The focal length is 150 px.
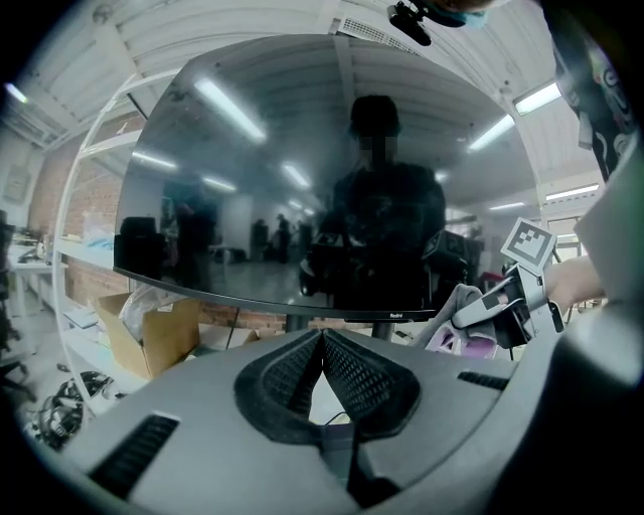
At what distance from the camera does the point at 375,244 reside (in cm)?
21.6

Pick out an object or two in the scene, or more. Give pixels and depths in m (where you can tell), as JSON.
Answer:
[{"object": "cardboard box", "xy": [151, 331]}, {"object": "cloth", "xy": [456, 310], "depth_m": 0.192}]

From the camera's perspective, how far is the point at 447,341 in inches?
7.43

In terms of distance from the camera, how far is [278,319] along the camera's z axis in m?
1.10

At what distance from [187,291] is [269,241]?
0.17 m

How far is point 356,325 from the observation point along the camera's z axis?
1.24 meters

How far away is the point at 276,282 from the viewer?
0.21 metres

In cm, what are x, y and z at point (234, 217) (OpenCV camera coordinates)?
(-13.2, -5.5, 20.8)

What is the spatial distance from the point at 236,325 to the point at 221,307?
179mm

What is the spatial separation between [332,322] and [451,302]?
1125mm

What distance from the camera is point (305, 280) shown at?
213 millimetres

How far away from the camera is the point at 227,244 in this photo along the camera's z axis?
20.8 cm

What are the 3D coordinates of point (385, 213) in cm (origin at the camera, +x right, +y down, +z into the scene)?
(9.5, -6.1, 21.5)

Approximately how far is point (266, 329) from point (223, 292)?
1.973 ft

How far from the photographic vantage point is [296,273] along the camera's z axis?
0.21 metres
